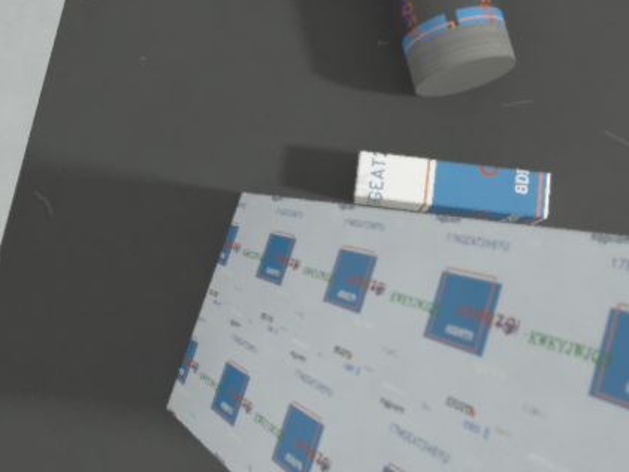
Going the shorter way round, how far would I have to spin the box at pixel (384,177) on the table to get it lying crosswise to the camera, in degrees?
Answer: 7
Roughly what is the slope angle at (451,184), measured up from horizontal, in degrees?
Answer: 0
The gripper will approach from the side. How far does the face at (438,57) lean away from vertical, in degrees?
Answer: 54
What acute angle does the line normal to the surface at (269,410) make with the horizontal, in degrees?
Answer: 35
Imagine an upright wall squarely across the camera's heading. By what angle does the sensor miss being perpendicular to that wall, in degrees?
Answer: 6
